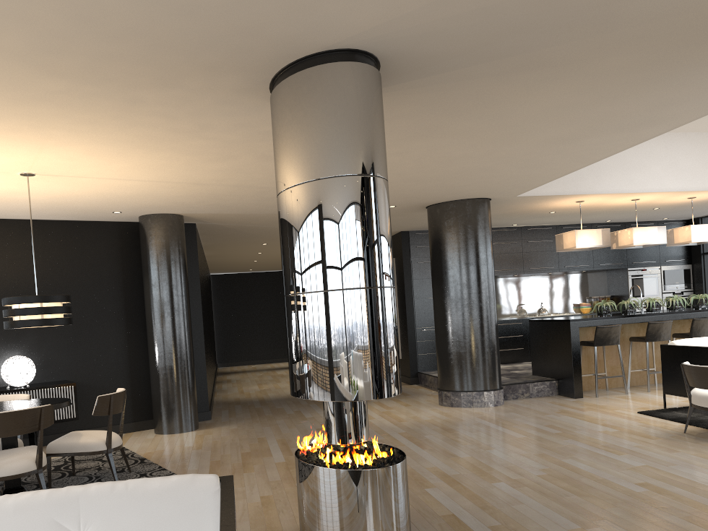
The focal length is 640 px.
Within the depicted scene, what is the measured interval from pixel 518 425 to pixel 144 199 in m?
4.76

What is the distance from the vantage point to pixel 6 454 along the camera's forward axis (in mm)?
4876

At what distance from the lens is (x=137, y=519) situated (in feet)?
7.17

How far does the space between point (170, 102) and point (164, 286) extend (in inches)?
166

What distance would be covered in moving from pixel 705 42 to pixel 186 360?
638 centimetres

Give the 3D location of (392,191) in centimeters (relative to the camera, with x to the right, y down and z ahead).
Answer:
(45, -85, 757)

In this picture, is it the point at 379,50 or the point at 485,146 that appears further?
the point at 485,146

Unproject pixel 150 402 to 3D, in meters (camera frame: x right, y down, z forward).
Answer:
(-2.68, 1.81, 8.31)

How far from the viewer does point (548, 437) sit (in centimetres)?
615

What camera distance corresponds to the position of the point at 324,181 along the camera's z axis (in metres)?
3.42

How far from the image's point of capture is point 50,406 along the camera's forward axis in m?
4.91

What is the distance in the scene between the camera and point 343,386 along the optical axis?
3.33 metres

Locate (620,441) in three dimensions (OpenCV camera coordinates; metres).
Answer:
(2.48, 1.63, 5.78)

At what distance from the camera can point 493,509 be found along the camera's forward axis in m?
4.07

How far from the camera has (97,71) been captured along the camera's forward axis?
3521 millimetres

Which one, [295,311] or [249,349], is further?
[249,349]

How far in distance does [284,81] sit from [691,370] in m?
4.52

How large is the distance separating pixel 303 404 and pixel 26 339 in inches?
154

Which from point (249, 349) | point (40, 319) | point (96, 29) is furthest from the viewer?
point (249, 349)

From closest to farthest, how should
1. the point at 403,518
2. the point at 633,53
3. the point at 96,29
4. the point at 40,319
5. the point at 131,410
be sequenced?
the point at 96,29 → the point at 403,518 → the point at 633,53 → the point at 40,319 → the point at 131,410

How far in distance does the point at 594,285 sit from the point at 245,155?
9.41 m

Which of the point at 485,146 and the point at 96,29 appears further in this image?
the point at 485,146

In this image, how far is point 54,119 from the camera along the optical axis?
4.25 m
